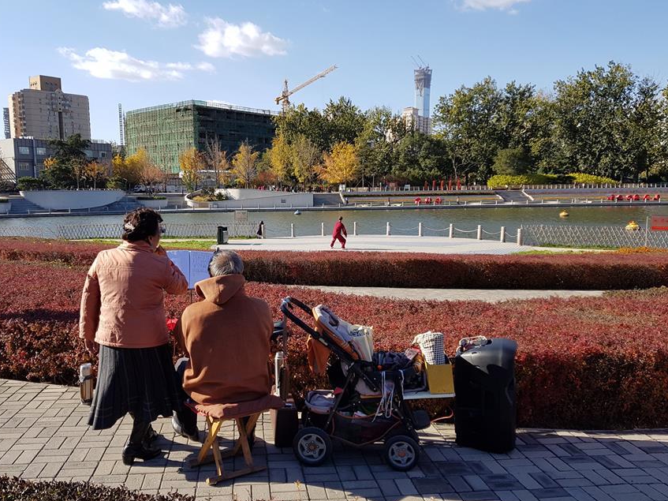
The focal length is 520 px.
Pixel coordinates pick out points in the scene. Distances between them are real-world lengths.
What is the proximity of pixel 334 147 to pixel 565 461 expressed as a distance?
67910mm

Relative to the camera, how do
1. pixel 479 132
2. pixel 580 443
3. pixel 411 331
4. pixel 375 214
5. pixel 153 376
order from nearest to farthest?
1. pixel 153 376
2. pixel 580 443
3. pixel 411 331
4. pixel 375 214
5. pixel 479 132

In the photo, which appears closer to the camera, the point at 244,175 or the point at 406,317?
the point at 406,317

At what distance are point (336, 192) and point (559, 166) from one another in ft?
99.6

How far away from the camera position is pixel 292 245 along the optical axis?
67.6ft

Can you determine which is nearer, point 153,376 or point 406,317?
point 153,376

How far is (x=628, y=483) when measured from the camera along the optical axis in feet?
11.8

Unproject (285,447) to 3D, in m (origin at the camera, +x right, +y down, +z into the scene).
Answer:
(-0.38, 1.54, 4.01)

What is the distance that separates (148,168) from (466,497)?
79.1m

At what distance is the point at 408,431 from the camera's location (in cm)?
380

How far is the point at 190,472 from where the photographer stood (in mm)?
3598

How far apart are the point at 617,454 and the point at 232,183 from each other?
73801 millimetres

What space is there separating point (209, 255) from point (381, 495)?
2.88m

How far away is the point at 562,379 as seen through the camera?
4.41 metres

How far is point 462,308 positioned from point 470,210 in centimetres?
4428

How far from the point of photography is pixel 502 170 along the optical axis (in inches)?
2716

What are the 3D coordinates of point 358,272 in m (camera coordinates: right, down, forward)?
(0.59, 0.54, 12.64)

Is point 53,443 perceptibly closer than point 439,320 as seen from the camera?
Yes

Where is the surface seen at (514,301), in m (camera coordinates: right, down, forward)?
(2.58, 0.74, 7.48)

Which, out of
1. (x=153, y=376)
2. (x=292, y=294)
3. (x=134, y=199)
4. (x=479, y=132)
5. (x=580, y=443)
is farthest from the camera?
(x=479, y=132)

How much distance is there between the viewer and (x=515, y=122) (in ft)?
239

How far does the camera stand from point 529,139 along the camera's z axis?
72283mm

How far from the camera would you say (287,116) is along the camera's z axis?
257 ft
